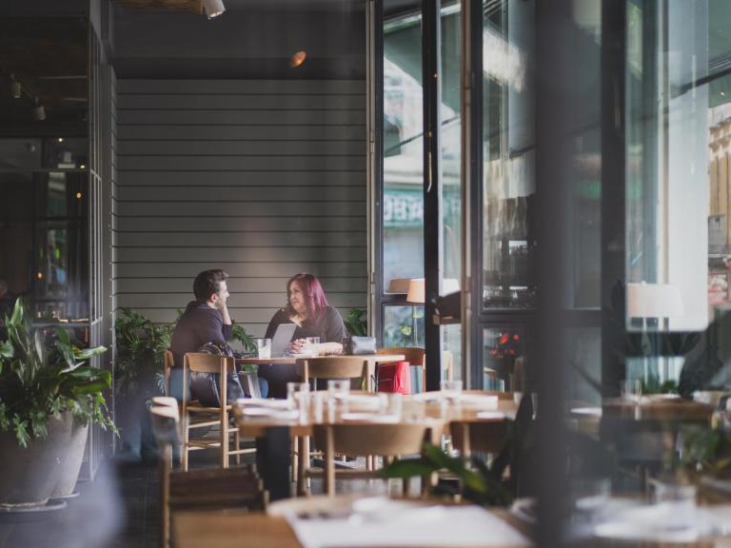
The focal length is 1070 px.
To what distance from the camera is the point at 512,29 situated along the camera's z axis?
5677 mm

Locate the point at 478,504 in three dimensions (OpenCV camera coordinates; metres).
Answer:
(0.34, 0.70, 3.26)

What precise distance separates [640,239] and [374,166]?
16.0 ft

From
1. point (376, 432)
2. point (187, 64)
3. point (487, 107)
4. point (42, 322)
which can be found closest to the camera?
point (376, 432)

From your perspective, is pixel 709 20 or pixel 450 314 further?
pixel 450 314

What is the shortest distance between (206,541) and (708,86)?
325 cm

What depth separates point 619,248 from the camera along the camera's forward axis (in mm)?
4782

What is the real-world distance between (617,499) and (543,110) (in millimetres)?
1048

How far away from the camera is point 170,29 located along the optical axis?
978cm

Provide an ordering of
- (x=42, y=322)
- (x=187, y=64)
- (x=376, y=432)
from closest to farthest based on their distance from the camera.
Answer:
(x=376, y=432)
(x=42, y=322)
(x=187, y=64)

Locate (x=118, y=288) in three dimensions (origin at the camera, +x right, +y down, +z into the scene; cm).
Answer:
(-242, 14, 1046)

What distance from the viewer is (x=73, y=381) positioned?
6.75 meters

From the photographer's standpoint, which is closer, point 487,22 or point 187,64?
point 487,22

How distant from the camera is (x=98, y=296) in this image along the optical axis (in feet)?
30.0

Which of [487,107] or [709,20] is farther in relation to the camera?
[487,107]

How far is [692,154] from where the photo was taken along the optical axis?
4.70 metres

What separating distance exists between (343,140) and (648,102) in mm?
6024

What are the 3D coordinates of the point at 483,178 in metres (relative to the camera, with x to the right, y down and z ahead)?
(0.65, -0.53, 5.96)

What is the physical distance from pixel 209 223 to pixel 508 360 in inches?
213

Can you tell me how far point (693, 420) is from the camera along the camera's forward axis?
11.2 feet

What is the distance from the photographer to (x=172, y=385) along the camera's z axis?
8.08 m

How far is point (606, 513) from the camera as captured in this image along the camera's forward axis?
229cm

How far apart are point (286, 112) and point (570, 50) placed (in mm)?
8730
